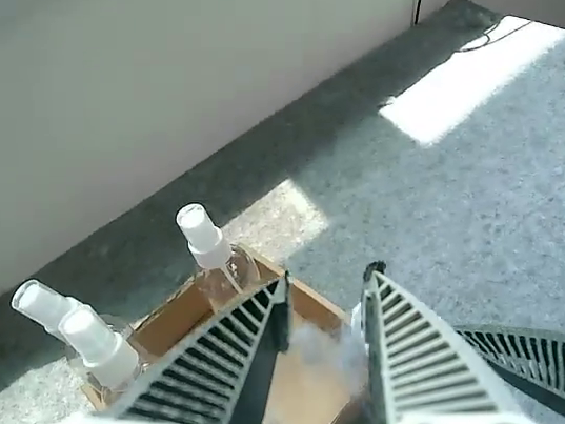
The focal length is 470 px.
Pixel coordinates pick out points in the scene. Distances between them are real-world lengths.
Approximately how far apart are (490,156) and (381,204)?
0.388 feet

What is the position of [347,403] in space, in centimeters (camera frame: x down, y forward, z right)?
(12.9, 31.8, 4.4)

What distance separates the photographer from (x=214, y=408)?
0.088 metres

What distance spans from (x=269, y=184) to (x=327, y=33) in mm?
236

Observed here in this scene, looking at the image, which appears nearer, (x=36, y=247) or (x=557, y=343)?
(x=557, y=343)

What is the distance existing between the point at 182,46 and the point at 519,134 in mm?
342

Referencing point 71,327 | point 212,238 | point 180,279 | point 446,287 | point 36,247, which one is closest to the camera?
point 71,327

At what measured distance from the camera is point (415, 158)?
0.468 meters

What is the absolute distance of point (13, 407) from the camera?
14.79 inches

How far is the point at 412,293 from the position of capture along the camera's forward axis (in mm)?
368

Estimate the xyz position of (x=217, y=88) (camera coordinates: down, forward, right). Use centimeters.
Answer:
(-13.5, 52.5, -7.1)

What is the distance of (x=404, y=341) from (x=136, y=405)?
0.177ft

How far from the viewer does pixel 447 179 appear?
440 millimetres

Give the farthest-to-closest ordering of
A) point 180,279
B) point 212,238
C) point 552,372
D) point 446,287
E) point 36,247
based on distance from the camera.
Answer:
point 36,247
point 180,279
point 446,287
point 212,238
point 552,372

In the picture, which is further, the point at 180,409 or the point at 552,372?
the point at 552,372

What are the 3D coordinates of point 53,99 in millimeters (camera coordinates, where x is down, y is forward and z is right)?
(-96, 418, -196)

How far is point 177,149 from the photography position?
0.527 meters

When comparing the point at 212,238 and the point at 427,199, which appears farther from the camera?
the point at 427,199

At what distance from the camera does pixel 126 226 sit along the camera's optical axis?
1.599 feet

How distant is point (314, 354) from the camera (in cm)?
34.9

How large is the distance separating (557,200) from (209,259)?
0.991 feet

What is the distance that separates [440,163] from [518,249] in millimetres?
118

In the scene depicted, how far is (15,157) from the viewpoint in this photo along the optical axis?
1.378 ft
